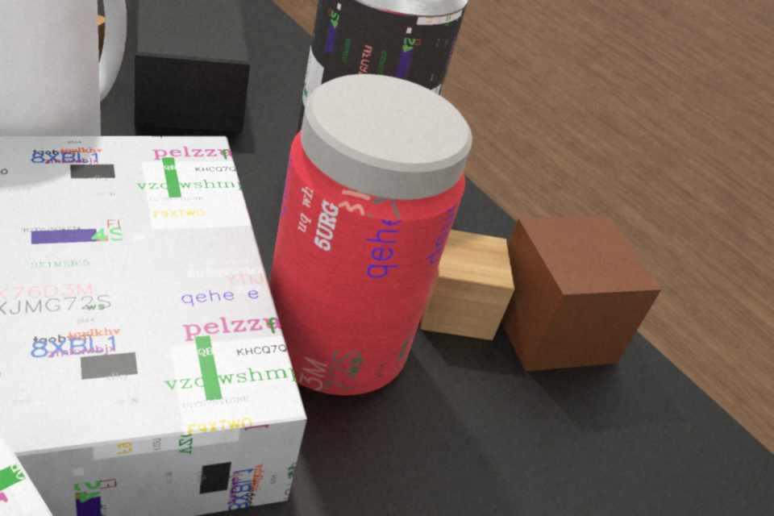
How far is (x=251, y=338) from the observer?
276 millimetres

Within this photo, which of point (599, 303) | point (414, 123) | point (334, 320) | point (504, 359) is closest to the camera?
point (414, 123)

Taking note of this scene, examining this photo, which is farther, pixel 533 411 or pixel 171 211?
pixel 533 411

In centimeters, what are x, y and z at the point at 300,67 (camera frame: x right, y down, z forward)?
(-5.6, -12.4, 52.3)

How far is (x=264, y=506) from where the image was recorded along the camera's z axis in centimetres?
28.5

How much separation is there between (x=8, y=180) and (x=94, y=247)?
51 millimetres

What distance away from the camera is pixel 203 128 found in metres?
0.445

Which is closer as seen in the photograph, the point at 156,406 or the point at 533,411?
the point at 156,406

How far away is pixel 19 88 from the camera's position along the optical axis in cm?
32.0

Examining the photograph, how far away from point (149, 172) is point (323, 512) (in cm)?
15.3

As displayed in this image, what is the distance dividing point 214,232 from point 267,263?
0.068 m

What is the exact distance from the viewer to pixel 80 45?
0.328 metres

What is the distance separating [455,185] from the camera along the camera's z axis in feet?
0.920

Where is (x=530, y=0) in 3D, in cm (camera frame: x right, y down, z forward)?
(46.6, -83.5, 260.2)

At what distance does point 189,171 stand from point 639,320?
0.680 feet

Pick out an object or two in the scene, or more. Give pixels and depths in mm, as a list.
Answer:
- block (469, 287): 349 mm

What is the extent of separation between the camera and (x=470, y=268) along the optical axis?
35.3 cm

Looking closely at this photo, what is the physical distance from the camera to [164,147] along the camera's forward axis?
34.6 centimetres
